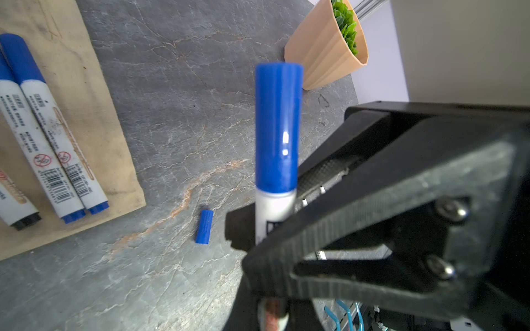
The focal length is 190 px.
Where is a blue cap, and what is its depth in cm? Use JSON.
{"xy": [278, 77], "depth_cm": 5.0}
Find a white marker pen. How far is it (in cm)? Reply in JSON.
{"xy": [80, 173], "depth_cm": 14.5}
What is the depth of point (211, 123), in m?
0.250
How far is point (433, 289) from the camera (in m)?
0.061
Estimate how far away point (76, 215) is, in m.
0.141
